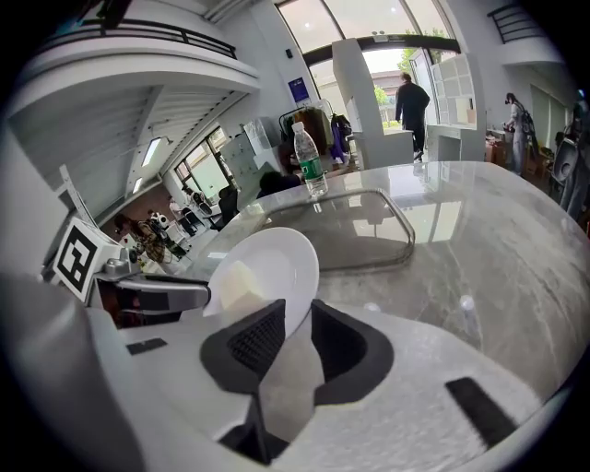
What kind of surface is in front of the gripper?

It is a shiny grey tabletop with a marble-like pattern.

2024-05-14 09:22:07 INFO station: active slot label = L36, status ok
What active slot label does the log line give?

The active slot label is L36.

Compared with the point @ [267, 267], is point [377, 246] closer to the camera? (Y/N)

N

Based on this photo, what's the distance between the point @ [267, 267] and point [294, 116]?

~9 ft

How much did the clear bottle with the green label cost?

The photo can't show its price.

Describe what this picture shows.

A fisheye view from above a gripper shows a white plate with a pale item on it, a tray and a clear bottle on a glossy grey table, with several people in the large bright room behind.

